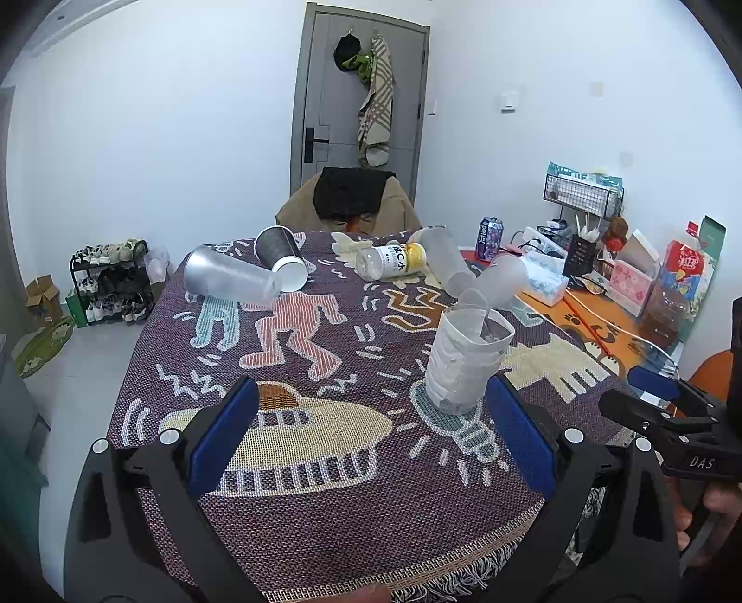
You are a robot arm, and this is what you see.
<question>Can you tell how far the bottle at pixel <390, 260> is from the camera?
(A) 523 mm
(B) 1308 mm
(C) 827 mm</question>
<answer>A</answer>
<question>the black paper cup at pixel <277, 250> vs the frosted plastic cup at pixel <212, 273>, which is further away
(A) the frosted plastic cup
(B) the black paper cup</question>
<answer>B</answer>
<question>Please estimate the real-world length of the bottle at pixel <390, 260>, taking its longest visible dimension.
(A) 139 mm
(B) 94 mm</question>
<answer>A</answer>
<question>gripper aperture needed for the bottle at pixel <390, 260>?
(A) 89 mm
(B) 60 mm</question>
<answer>B</answer>
